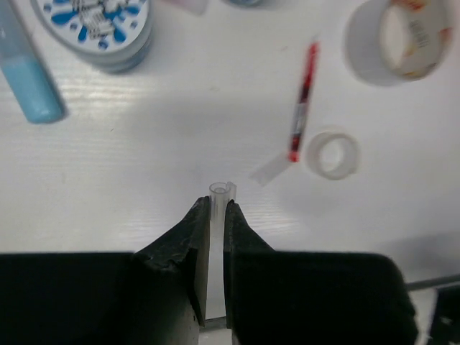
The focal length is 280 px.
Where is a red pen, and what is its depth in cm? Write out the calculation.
Location: (300, 114)
Endpoints: (292, 161), (315, 38)
Size in the image = √((315 − 292)² + (161 − 38)²) = 125 px
Physical size ≈ 12.0 cm
Distance from the camera = focal length × physical size / size in the image = 280 × 12.0 / 125 = 26.9 cm
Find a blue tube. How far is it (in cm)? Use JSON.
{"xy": [24, 73], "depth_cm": 19.8}
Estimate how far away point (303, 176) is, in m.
0.298
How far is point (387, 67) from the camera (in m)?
0.252
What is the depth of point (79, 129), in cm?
22.9
